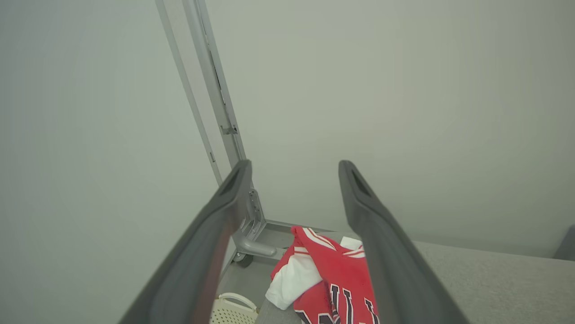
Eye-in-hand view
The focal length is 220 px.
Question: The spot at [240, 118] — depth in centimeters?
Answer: That's 73.4 cm.

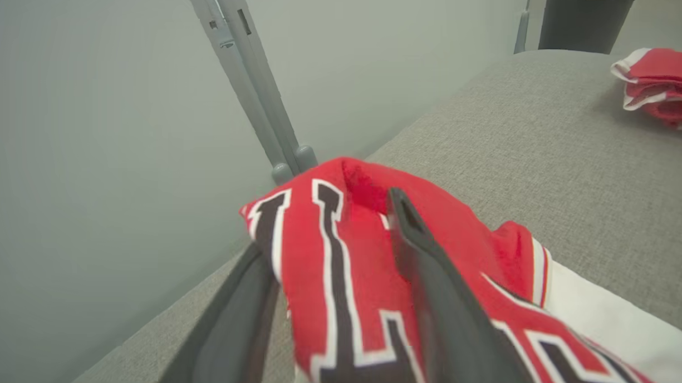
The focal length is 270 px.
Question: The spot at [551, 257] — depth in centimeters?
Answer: That's 18.4 cm.

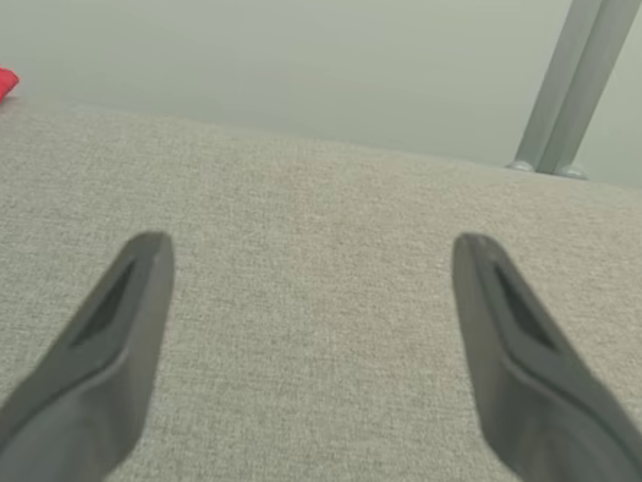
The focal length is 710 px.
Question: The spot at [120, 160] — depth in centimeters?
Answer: That's 38.4 cm.

